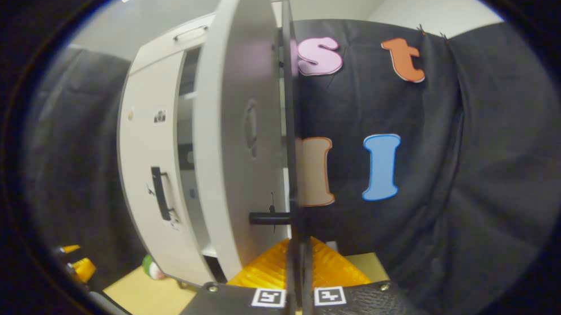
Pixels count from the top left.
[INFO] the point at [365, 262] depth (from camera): 63 cm
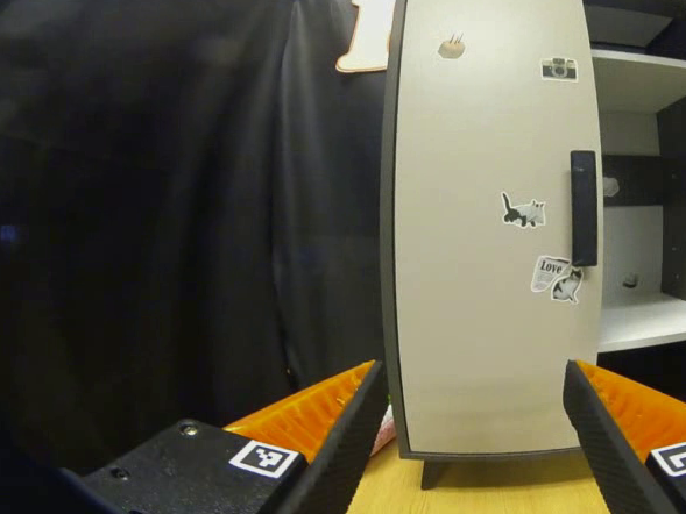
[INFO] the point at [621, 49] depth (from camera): 50 cm
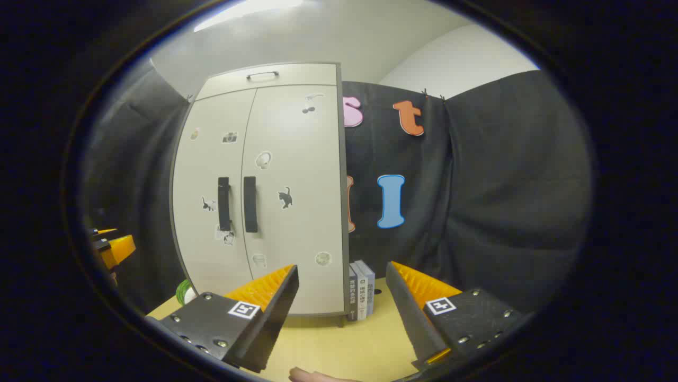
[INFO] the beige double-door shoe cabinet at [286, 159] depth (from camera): 41 cm
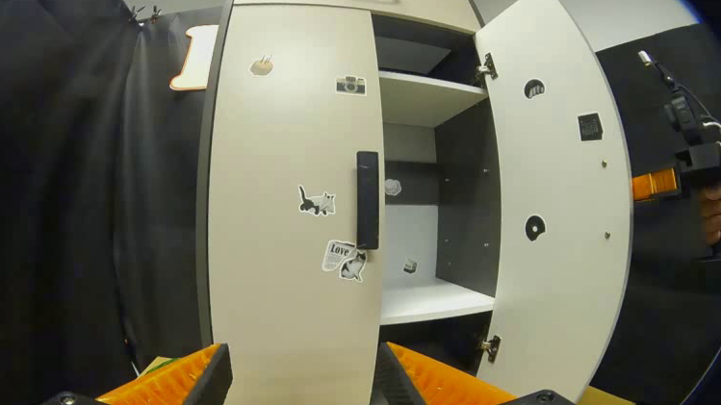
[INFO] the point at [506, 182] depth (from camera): 50 cm
